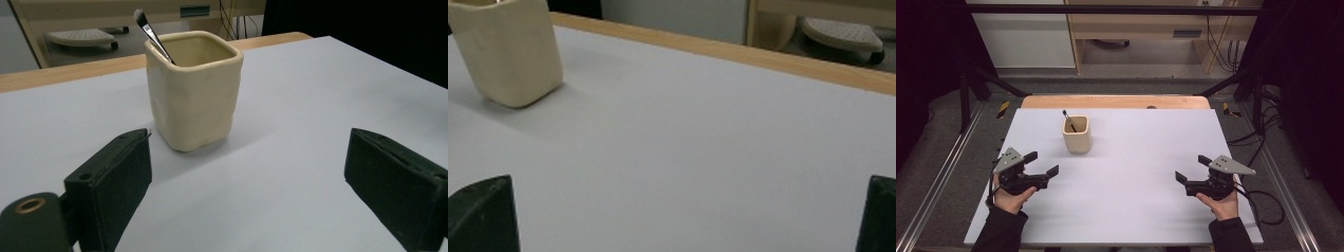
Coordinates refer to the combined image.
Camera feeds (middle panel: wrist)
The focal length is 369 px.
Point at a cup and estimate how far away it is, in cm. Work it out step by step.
Position in the image: (506, 41)
Opposite edges: (463, 57), (552, 19)
Span in the image = √((552 - 463)² + (57 - 19)²) = 97 px
True span ≈ 9.7 cm
Distance = focal length · true span / span in the image = 369 · 9.7 / 97 = 36.9 cm
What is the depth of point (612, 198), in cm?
27.6
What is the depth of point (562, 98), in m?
0.404
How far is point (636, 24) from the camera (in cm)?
172.5
